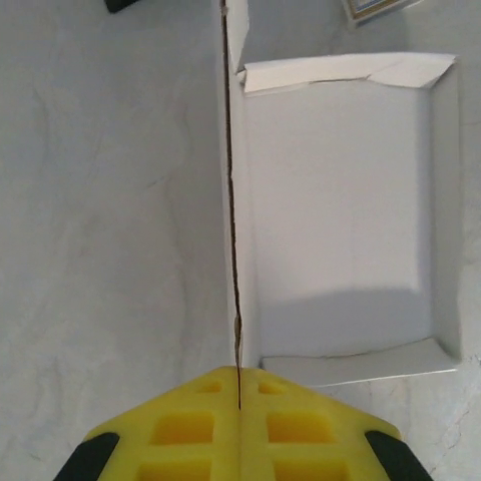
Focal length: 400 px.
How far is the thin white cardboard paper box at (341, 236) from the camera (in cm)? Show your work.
Physical span ≈ 22.8 cm
Edges: (341, 55), (341, 382)
Span in pixels = 382 - 55 = 327 px
Depth = focal length × physical span / span in pixels = 400 × 22.8 / 327 = 27.9 cm
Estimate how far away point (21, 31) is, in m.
0.343
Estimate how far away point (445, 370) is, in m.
0.284
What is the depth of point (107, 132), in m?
0.332
